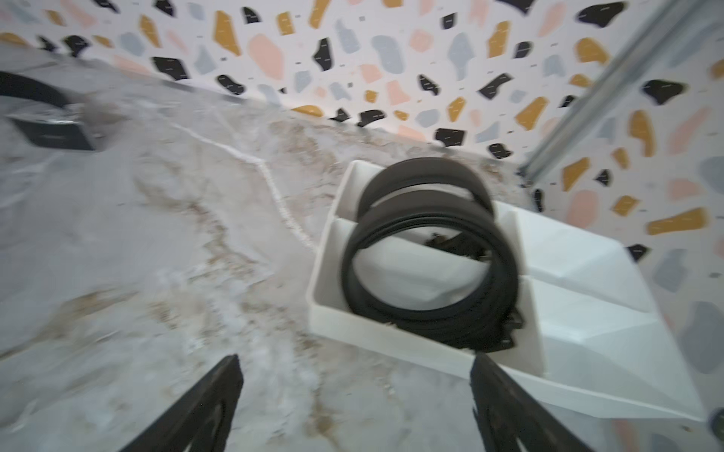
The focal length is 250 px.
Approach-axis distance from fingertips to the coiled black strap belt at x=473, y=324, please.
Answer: approximately 0.104 meters
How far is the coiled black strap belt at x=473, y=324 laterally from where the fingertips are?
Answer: 0.103 meters to the right
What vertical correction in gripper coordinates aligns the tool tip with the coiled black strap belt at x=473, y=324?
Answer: 0.087 meters down
